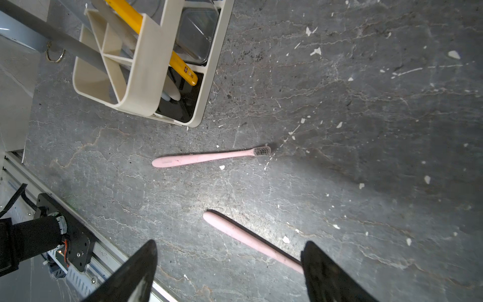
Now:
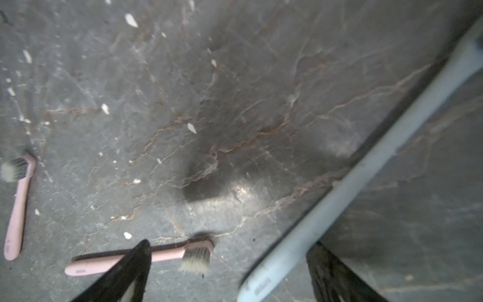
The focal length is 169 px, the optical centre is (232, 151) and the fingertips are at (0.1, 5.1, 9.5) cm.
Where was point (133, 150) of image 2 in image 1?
[354, 214]
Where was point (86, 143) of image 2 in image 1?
[324, 183]
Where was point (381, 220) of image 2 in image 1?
out of view
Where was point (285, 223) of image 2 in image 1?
out of view
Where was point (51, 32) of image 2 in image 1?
[370, 135]
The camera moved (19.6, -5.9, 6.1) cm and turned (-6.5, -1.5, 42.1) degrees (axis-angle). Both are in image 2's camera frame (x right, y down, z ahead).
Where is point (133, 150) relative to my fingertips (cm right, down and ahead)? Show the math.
Same point in image 1: (354, 214)
Lens distortion: small
Without the rotation = (354, 214) rotated by (6.5, 1.5, -42.1) degrees = (364, 96)
Parallax in x = 364 - 133 = 231 px
Pixels from centre = 364 - 232 = 132 px
Depth = (focal length * move right - pixels from centre * move ahead) / parallax = (169 * 19.6 - 132 * 6.1) / 231 = (3312.4 - 805.2) / 231 = 2507.2 / 231 = 10.9 cm
Right of the camera = (x - centre x) * depth / focal length = (133 - 232) * 10.9 / 169 = -6.4 cm
Down from the camera = (y - centre y) * depth / focal length = (150 - 151) * 10.9 / 169 = -0.1 cm
From the fingertips = (right, down, depth) - fingertips = (-6.4, -0.1, 10.9) - (0.1, 5.1, 9.5) = (-6.5, -5.2, 1.4) cm
Between the fingers? no
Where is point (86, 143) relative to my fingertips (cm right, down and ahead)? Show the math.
Same point in image 1: (324, 183)
Lens distortion: small
Without the rotation = (324, 183) rotated by (6.5, 1.5, -42.1) degrees = (321, 93)
Parallax in x = 321 - 86 = 235 px
Pixels from centre = 321 - 232 = 89 px
Depth = (focal length * move right - pixels from centre * move ahead) / parallax = (169 * 19.6 - 89 * 6.1) / 235 = (3312.4 - 542.9) / 235 = 2769.5 / 235 = 11.8 cm
Right of the camera = (x - centre x) * depth / focal length = (86 - 232) * 11.8 / 169 = -10.2 cm
Down from the camera = (y - centre y) * depth / focal length = (143 - 151) * 11.8 / 169 = -0.6 cm
From the fingertips = (right, down, depth) - fingertips = (-10.2, -0.6, 11.8) - (0.1, 5.1, 9.5) = (-10.3, -5.7, 2.3) cm
Between the fingers? no
